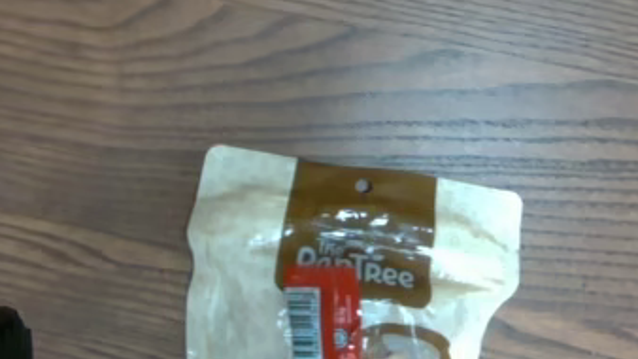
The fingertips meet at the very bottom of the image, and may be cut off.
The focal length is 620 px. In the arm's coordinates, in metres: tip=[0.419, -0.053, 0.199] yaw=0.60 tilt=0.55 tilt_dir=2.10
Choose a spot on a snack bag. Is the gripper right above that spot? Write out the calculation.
Snack bag: pixel (421, 229)
Going straight down, the gripper lands at: (324, 236)
Offset right in the image ≈ 0.045 m
Offset up in the image ≈ 0.003 m
Image right, in the arm's axes = (cos(yaw), sin(yaw)) = (cos(0.60), sin(0.60)) = (0.825, 0.565)
Image up, in the arm's axes = (-sin(yaw), cos(yaw)) = (-0.565, 0.825)
Move = offset right × image right + offset up × image up = 0.045 × (0.825, 0.565) + 0.003 × (-0.565, 0.825) = (0.035, 0.028) m
Goal = tip + move = (0.419, -0.053) + (0.035, 0.028) = (0.454, -0.025) m
Length of the move = √(0.035² + 0.028²) = 0.045 m
Lined up (within 0.02 m)? 0.045 ≥ 0.02, so no
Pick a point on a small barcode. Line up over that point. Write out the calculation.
Small barcode: pixel (302, 297)
Going straight down, the gripper lands at: (324, 236)
Offset right in the image ≈ -0.009 m
Offset up in the image ≈ -0.025 m
Image right, in the arm's axes = (cos(yaw), sin(yaw)) = (cos(0.60), sin(0.60)) = (0.825, 0.565)
Image up, in the arm's axes = (-sin(yaw), cos(yaw)) = (-0.565, 0.825)
Move = offset right × image right + offset up × image up = -0.009 × (0.825, 0.565) + (-0.025) × (-0.565, 0.825) = (0.007, -0.026) m
Goal = tip + move = (0.419, -0.053) + (0.007, -0.026) = (0.426, -0.079) m
Length of the move = √(0.007² + (-0.026)²) = 0.027 m
Lined up before moving (within 0.02 m)? 0.027 ≥ 0.02, so no
